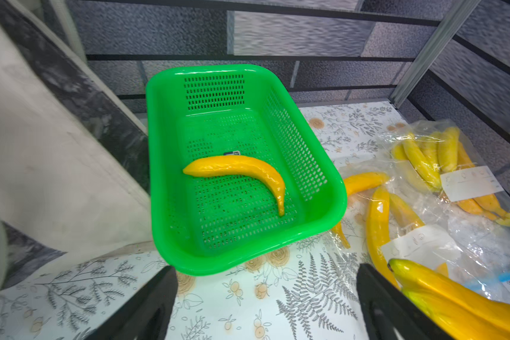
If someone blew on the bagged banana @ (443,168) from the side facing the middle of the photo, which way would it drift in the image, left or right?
right
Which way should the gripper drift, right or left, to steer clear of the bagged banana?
left
